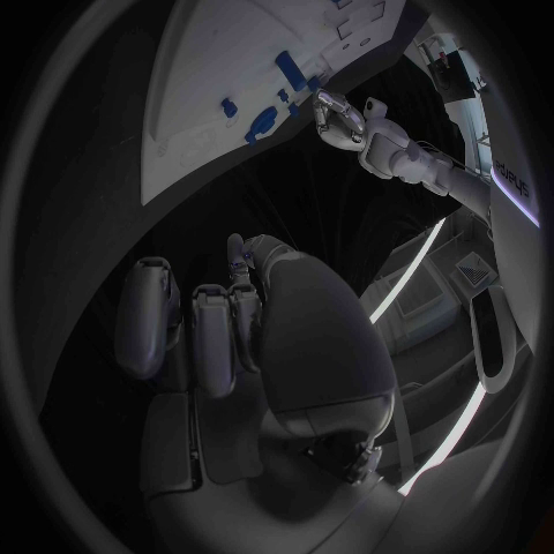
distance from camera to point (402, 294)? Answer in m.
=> 1.48 metres
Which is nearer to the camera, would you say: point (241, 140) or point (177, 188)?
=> Point (177, 188)
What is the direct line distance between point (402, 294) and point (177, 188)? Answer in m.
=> 2.14 metres
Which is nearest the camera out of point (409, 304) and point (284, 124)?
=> Point (284, 124)
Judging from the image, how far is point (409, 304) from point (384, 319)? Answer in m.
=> 0.36 metres
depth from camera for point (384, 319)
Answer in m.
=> 1.55 metres
